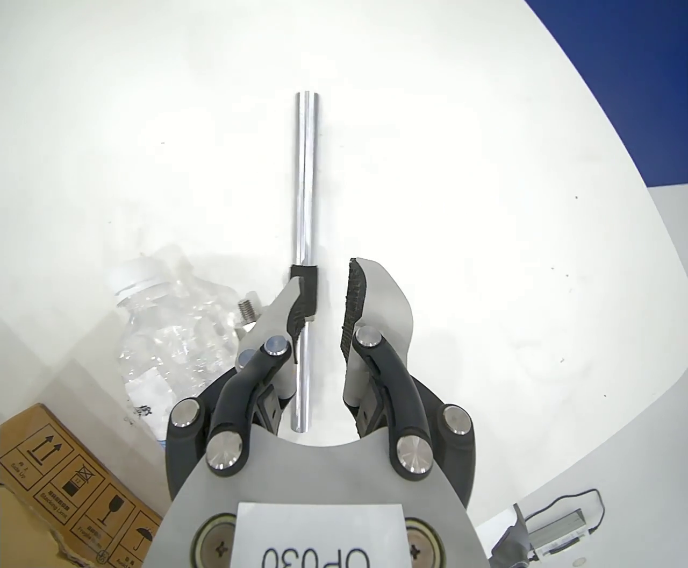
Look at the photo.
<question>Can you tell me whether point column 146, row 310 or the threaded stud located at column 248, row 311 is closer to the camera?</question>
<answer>Point column 146, row 310</answer>
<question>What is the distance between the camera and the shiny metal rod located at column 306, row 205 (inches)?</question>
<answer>6.6 in</answer>
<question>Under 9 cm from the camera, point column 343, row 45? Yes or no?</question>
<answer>No</answer>
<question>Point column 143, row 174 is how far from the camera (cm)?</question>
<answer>17.1 cm</answer>
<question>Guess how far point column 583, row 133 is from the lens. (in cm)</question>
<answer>15.2 cm</answer>
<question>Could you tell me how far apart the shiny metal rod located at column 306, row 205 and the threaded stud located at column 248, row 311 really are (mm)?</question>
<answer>83 mm</answer>
